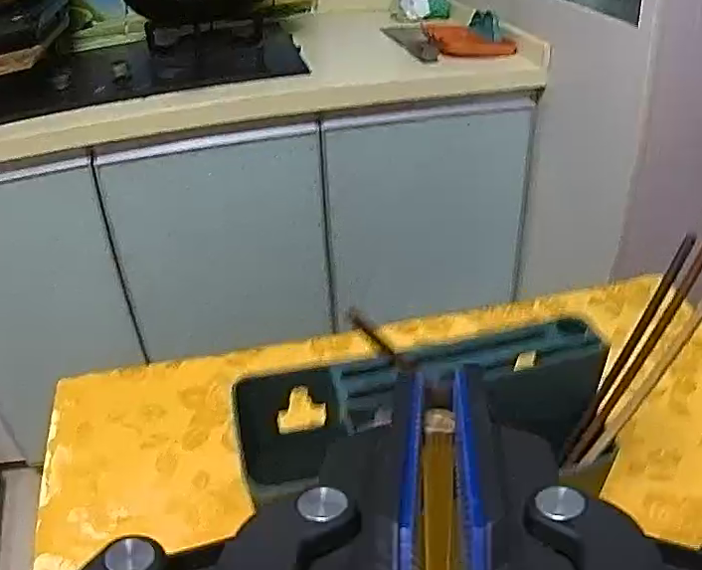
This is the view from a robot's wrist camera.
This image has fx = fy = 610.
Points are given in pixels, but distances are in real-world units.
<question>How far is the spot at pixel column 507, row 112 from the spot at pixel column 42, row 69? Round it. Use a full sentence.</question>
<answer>The spot at pixel column 507, row 112 and the spot at pixel column 42, row 69 are 0.89 m apart.</answer>
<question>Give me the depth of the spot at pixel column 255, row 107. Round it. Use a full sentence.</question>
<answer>The range from the camera to the spot at pixel column 255, row 107 is 0.90 m.</answer>
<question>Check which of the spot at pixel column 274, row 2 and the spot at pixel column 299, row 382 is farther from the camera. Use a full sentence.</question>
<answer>Comparing the spot at pixel column 299, row 382 and the spot at pixel column 274, row 2, the more distant object is the spot at pixel column 274, row 2.</answer>
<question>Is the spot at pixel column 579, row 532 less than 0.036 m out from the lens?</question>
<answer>nope</answer>
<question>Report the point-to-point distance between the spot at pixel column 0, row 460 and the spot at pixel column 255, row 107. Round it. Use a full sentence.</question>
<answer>The Euclidean distance from the spot at pixel column 0, row 460 to the spot at pixel column 255, row 107 measures 0.98 m.</answer>
